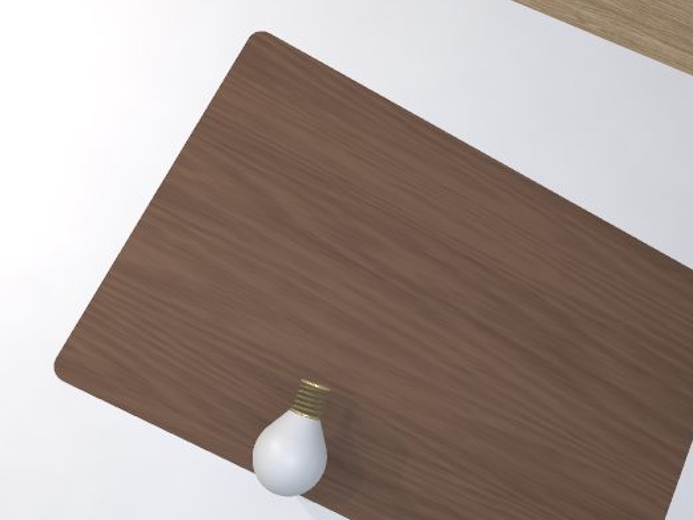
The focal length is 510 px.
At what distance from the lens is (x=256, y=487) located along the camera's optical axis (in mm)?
274

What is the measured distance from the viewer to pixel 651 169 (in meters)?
0.340

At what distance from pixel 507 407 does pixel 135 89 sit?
28.6 cm

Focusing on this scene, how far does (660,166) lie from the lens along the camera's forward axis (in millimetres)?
341

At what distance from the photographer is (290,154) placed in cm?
30.6

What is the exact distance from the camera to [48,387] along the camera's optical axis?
268mm

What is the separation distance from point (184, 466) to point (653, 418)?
0.282 metres

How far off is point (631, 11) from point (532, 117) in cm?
136.9

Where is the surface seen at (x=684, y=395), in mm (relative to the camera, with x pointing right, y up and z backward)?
(214, -86, -318)

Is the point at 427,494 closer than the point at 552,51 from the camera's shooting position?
Yes

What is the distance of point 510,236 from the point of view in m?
0.318

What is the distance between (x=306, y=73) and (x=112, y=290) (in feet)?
0.557

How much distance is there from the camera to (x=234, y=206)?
0.973ft

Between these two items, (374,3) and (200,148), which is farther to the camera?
(374,3)

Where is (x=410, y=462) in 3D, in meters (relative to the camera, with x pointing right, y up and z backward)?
(0.037, -0.116, -0.287)

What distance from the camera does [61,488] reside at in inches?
10.26
